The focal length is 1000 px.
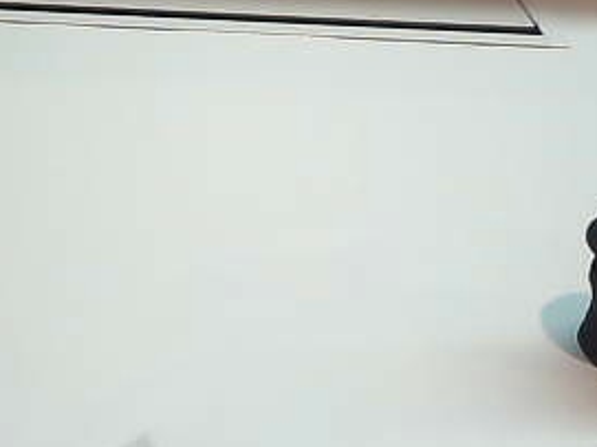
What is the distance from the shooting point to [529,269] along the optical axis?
1.338 ft

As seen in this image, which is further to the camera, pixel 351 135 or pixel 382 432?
pixel 351 135

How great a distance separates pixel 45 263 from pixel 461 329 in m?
0.157

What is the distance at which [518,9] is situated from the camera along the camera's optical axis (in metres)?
0.643

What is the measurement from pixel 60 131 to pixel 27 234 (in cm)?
8.6

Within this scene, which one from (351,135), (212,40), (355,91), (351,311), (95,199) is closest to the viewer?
(351,311)

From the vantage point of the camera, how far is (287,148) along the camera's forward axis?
0.471 meters

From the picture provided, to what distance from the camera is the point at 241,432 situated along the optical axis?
1.053ft

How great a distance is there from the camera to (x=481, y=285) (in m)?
0.396

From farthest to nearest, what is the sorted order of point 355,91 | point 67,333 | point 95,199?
1. point 355,91
2. point 95,199
3. point 67,333

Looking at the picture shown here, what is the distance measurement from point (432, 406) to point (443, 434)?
12 mm

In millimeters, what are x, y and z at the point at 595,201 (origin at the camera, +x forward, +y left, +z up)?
(454, -131, 10)

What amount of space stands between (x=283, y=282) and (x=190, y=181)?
0.261 feet

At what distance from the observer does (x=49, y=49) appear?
1.760ft

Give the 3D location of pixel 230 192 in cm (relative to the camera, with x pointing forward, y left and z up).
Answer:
(43.5, 3.0, 1.3)

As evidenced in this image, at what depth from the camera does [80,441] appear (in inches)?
12.28

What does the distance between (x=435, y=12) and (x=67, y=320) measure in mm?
361

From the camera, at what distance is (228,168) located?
0.451 m

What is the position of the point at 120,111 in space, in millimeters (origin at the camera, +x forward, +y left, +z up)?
(486, 88, 55)

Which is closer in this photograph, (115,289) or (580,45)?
(115,289)

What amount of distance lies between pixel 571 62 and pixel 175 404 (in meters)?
0.352

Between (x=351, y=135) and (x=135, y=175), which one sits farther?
(x=351, y=135)

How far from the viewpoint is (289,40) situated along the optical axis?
574mm
